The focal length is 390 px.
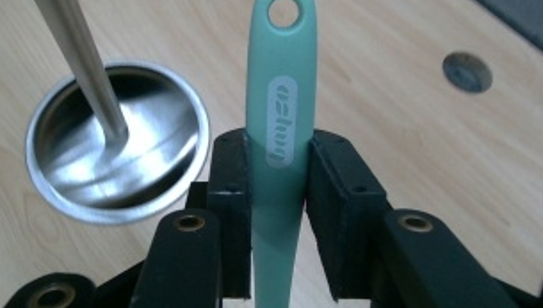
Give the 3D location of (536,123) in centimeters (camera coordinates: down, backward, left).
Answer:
(-2.8, -37.1, -24.4)

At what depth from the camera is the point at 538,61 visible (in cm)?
40.3

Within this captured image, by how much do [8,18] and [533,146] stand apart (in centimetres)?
49.7

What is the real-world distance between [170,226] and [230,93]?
11.12 inches

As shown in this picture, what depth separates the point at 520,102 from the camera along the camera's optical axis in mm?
379

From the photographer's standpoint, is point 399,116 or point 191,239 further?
point 399,116

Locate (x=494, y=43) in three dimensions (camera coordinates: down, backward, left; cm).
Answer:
(-11.3, -40.5, -22.7)

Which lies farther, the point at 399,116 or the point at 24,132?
the point at 399,116

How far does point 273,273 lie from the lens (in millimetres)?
129

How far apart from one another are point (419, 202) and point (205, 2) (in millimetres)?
273

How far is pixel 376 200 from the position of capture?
7.6 centimetres

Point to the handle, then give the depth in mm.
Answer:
[278,111], 93 mm

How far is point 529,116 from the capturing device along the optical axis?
373 millimetres

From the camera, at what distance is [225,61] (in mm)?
355

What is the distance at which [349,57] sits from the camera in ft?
1.229

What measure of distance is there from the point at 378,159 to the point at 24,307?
308 mm

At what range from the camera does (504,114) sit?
0.371 m

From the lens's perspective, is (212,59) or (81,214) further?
(212,59)
